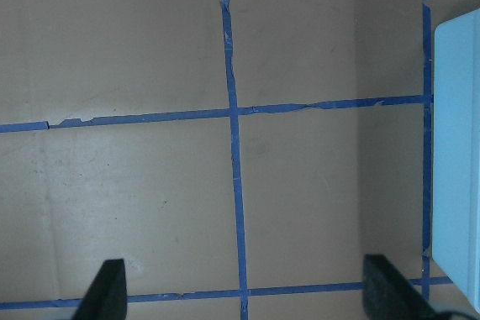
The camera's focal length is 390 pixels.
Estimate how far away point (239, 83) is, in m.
0.479
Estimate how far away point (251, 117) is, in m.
0.484
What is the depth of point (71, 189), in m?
0.500
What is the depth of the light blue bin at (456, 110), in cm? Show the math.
Actual size ≈ 29.9 cm
Edges: (456, 18), (456, 284)
Size in the image = 284 − 18 = 266 px
Depth = focal length × actual size / size in the image = 390 × 29.9 / 266 = 43.8 cm
